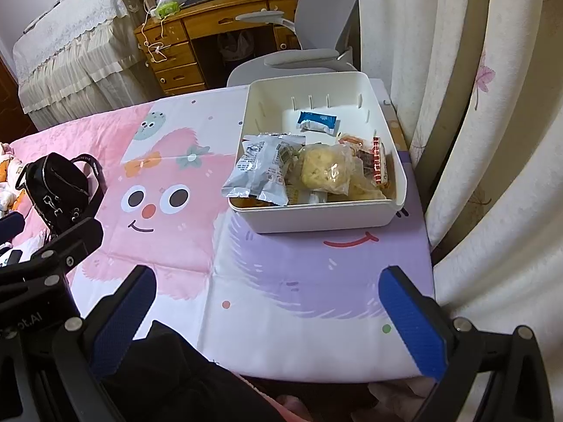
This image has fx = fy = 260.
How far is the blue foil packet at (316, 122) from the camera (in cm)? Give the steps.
True span ~ 7.5 cm
Opposite edges: (298, 120), (335, 125)
Span in pixels = sqrt((335 - 298)**2 + (125 - 120)**2) = 37 px
Distance = focal length * true span / span in pixels = 260 * 7.5 / 37 = 52.7 cm
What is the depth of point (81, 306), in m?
0.389
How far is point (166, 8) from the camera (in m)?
1.194
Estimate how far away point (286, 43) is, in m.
1.288
